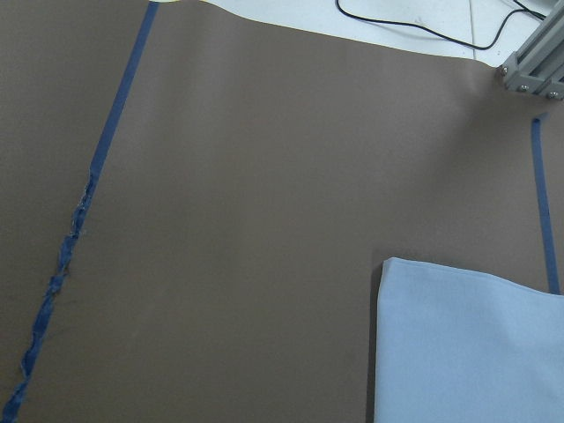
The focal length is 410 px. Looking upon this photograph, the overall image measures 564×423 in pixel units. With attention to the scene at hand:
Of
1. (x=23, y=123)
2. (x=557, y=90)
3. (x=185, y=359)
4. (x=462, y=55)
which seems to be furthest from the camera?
(x=462, y=55)

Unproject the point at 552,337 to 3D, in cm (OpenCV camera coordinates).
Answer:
(22.0, 10.1, 33.2)

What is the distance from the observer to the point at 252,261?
32.6 cm

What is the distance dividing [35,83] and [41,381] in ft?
0.819

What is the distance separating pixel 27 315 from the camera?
29.0 cm

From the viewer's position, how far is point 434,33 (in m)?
0.592

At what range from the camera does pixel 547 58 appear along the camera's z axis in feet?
1.267

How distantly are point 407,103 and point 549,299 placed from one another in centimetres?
21.6

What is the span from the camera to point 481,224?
0.364m

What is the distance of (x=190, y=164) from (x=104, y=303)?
0.426 ft

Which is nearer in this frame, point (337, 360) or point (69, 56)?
point (337, 360)

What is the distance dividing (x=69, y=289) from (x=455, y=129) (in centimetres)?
36.7

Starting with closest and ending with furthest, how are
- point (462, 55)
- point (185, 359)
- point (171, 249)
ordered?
point (185, 359) → point (171, 249) → point (462, 55)

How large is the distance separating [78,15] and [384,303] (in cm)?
38.8

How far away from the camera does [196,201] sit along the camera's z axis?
1.110 ft

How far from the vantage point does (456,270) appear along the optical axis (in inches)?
13.54

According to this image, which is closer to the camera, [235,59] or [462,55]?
[235,59]

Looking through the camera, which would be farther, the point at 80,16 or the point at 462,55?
the point at 462,55

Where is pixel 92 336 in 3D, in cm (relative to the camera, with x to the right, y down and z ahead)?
(-13.5, 8.7, 29.0)

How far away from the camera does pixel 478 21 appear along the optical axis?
0.616 meters

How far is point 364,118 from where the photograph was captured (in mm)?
391

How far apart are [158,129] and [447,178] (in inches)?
10.40

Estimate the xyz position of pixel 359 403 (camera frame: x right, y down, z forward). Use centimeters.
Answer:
(5.5, 13.7, 29.6)
